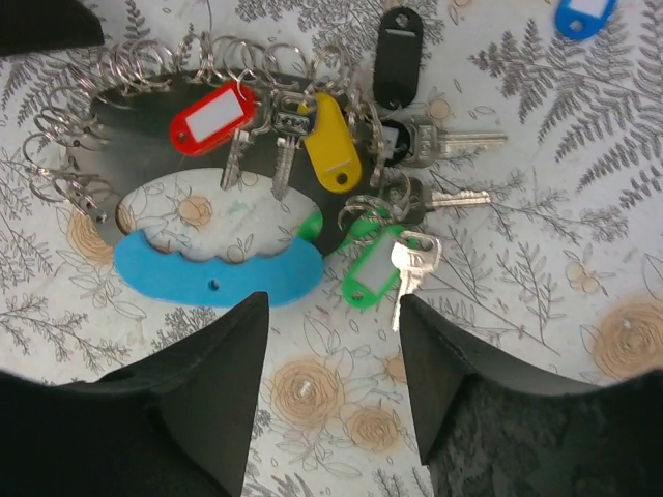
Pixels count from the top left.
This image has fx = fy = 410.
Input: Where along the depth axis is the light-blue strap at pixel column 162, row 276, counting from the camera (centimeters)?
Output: 21.8
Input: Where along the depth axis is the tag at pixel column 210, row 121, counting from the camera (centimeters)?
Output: 20.5
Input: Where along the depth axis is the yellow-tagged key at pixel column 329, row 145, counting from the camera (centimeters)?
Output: 19.5
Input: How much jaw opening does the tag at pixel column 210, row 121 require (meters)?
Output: 0.025
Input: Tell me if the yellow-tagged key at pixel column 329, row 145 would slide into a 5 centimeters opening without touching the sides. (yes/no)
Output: yes
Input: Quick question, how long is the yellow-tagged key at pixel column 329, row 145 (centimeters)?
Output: 4.1
